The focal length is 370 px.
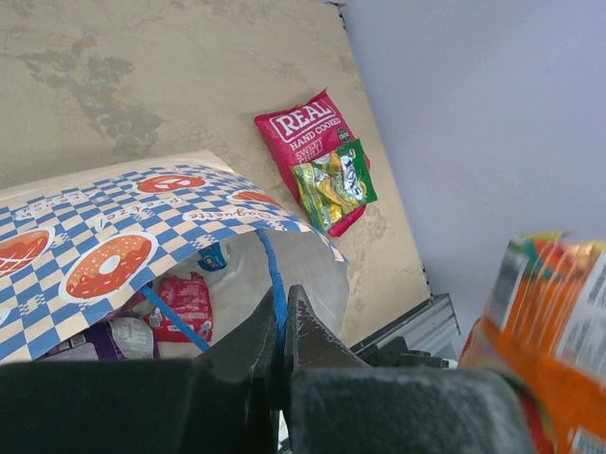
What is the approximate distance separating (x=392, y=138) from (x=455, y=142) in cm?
15.7

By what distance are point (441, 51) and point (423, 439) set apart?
2.798 ft

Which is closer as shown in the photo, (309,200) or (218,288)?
(218,288)

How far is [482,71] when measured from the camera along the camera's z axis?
2.283 feet

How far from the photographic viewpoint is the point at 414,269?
814mm

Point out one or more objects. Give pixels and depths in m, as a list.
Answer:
- pink-red packet [301, 128]: 0.619 m
- green packet [334, 185]: 0.631 m

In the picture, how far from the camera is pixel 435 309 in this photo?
81.9 cm

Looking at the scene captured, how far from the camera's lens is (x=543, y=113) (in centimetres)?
63.7

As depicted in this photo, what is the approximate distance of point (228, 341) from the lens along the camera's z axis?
8.8 cm

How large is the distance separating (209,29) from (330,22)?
12.84 inches

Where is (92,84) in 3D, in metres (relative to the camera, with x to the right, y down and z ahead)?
(-0.284, -0.192, 0.480)

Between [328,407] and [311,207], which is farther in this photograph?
[311,207]

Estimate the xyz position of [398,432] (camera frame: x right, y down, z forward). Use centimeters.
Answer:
(0.7, 1.6, 2.9)

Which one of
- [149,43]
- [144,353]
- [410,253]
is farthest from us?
[410,253]

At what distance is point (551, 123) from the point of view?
2.072 ft

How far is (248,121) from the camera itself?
0.623 metres

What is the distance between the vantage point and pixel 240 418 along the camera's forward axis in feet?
0.164

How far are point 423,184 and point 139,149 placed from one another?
60.0 centimetres
